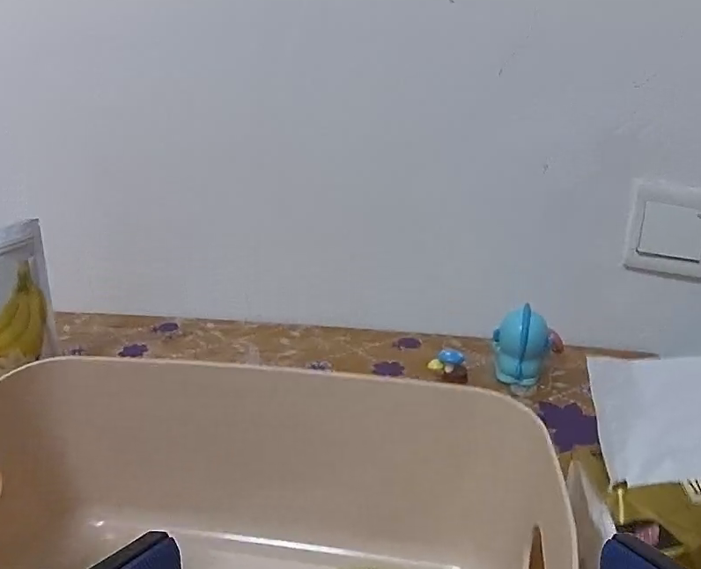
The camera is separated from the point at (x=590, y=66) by 55.0 centimetres.
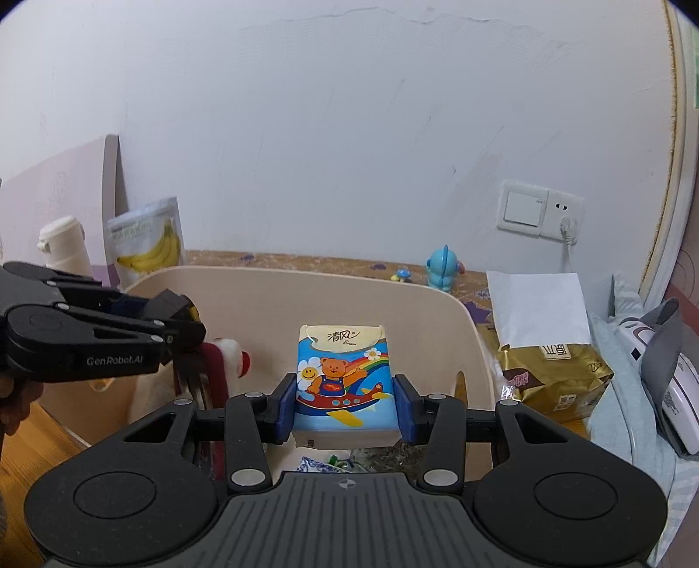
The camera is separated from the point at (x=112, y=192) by 56.1 centimetres.
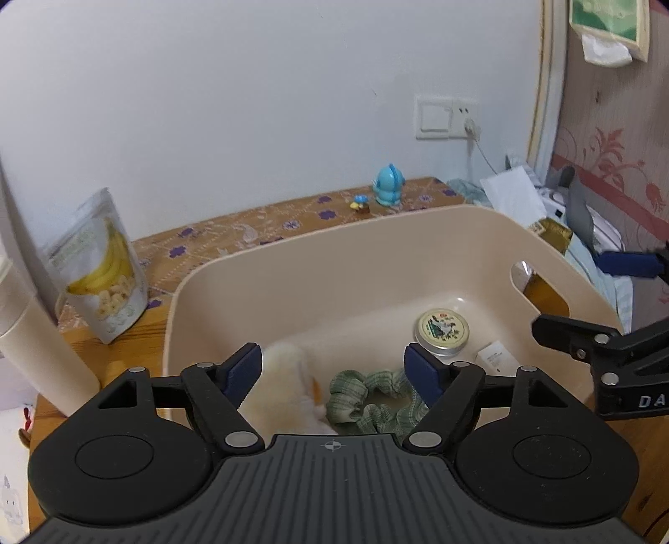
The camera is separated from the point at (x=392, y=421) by 22.1 centimetres.
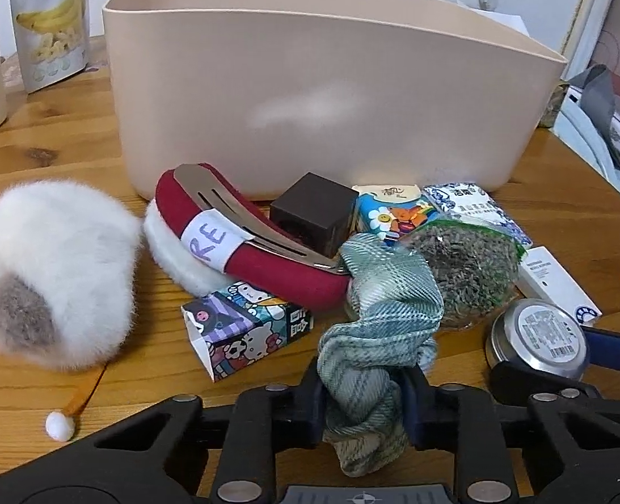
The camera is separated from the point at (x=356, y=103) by 20.9 centimetres.
